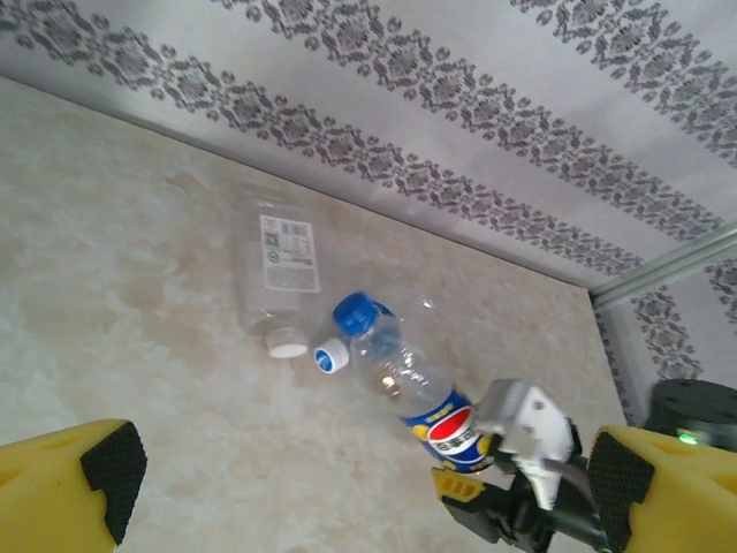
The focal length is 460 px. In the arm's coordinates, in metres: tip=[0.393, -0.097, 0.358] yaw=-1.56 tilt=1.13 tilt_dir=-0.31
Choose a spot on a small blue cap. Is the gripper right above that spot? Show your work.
Small blue cap: at (331, 357)
Where the gripper would land: (113, 534)
Gap right in the picture: about 0.149 m
Gap up in the picture: about 0.158 m
Picture right, in the arm's axes = (cos(yaw), sin(yaw)) = (cos(-1.56), sin(-1.56)) = (0.011, -1.000)
Picture up, in the arm's axes = (-sin(yaw), cos(yaw)) = (1.000, 0.011)
Move = gap right * picture right + gap up * picture up = 0.149 * (0.011, -1.000) + 0.158 * (1.000, 0.011) = (0.160, -0.147) m
New position = tip + move = (0.393, -0.097) + (0.160, -0.147) = (0.553, -0.244) m
Distance to move = sqrt(0.160^2 + (-0.147)^2) = 0.217 m
Lined up (within 0.02 m)? 0.217 >= 0.02, so no
